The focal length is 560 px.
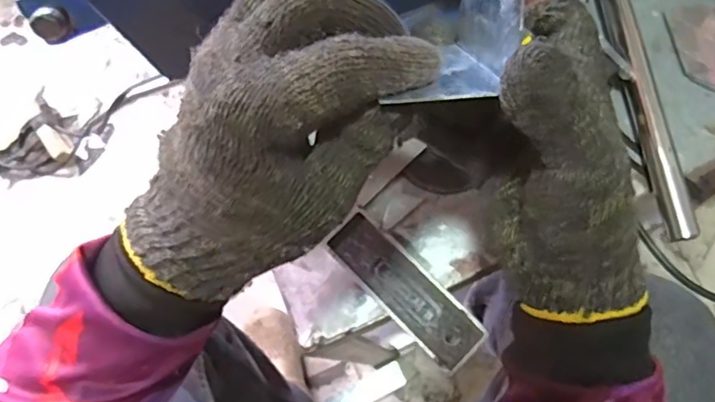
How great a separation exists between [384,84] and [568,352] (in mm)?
154

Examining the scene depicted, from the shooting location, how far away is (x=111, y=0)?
39.0cm

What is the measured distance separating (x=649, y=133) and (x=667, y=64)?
0.082m

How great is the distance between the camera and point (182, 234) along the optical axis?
9.55 inches

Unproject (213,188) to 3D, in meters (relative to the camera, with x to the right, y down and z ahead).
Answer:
(-0.053, -0.005, 0.224)

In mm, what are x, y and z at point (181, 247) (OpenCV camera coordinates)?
(-70, 19, 244)

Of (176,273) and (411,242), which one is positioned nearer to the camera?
(176,273)

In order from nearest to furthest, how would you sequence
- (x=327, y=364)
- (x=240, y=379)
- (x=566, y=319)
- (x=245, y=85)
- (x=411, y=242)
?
1. (x=245, y=85)
2. (x=566, y=319)
3. (x=411, y=242)
4. (x=240, y=379)
5. (x=327, y=364)

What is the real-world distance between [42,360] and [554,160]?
0.233 meters

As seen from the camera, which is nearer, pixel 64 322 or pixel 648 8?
pixel 64 322

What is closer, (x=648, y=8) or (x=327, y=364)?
(x=648, y=8)

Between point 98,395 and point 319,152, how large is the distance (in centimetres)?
14.4

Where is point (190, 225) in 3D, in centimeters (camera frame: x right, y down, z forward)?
(-6.6, 1.0, 23.9)

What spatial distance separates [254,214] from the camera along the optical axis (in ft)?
0.738

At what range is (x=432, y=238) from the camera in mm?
466

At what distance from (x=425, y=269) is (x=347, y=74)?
279 millimetres

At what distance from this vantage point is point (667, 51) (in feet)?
1.593

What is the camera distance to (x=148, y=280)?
0.251 m

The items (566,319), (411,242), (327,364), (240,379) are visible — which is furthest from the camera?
(327,364)

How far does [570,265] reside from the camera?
9.70 inches

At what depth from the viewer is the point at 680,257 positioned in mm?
934

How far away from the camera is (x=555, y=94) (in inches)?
8.03
